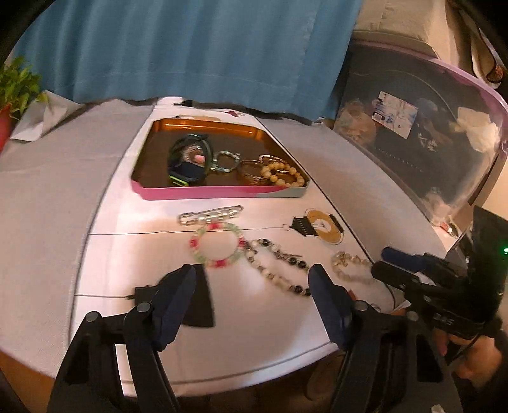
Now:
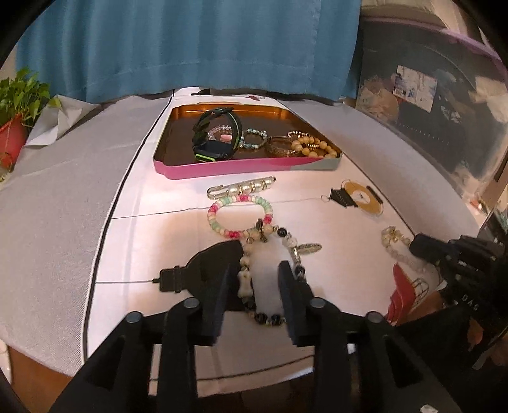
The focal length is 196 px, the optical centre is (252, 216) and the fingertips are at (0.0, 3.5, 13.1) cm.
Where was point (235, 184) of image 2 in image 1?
[204, 212]
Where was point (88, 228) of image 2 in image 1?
[70, 241]
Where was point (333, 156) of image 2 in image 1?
[300, 184]
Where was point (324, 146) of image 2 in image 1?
[294, 172]
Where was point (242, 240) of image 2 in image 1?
[207, 265]
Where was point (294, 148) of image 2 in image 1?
[263, 174]
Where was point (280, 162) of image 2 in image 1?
[248, 189]
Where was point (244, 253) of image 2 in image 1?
[207, 276]
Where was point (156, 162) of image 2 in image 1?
[132, 182]
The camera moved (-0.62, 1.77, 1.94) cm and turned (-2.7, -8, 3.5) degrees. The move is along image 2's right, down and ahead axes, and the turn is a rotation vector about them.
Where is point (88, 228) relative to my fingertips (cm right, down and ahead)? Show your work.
In image 1: (70, 241)
Lens distortion: too large to triangulate
Depth by eye ~ 13.9 cm
Right of the camera ~ -15.7 cm
Down from the camera ~ 1.2 cm
From the fingertips = (right, down, depth) - fingertips = (-15.7, 1.2, 13.9) - (0.0, 3.5, 13.1) = (-15.7, -2.3, 0.8) cm
Between the fingers? no
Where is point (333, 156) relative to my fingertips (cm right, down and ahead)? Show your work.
In image 1: (300, 184)
Lens distortion: too large to triangulate
Depth by eye ~ 25.2 cm
Right of the camera ~ 11.4 cm
Down from the camera ~ -8.5 cm
From the fingertips = (right, down, depth) - fingertips = (11.4, -8.5, 25.2) - (0.0, 3.5, 13.1) = (11.4, -12.0, 12.1) cm
Between the fingers? no
